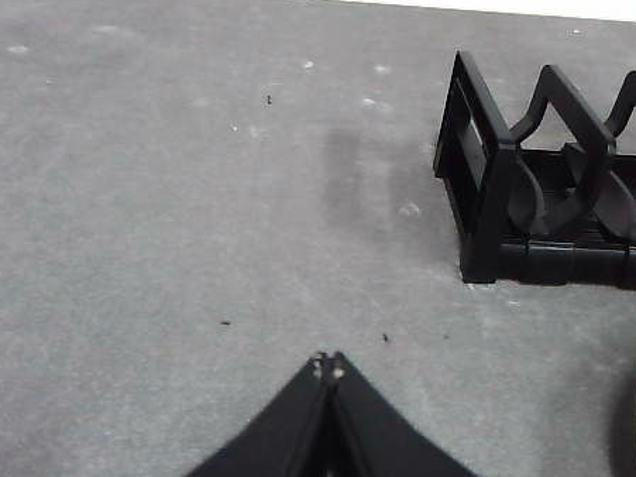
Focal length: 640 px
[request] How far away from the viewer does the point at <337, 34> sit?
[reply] 62.6 centimeters
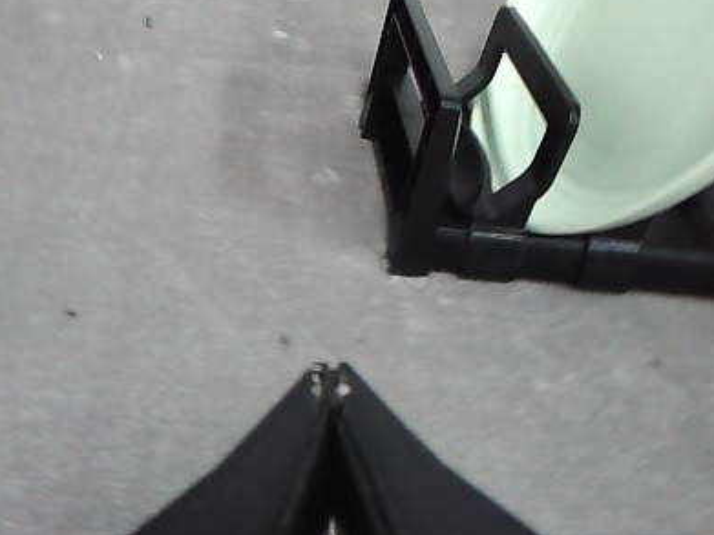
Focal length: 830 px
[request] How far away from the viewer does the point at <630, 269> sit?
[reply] 35.8 centimeters
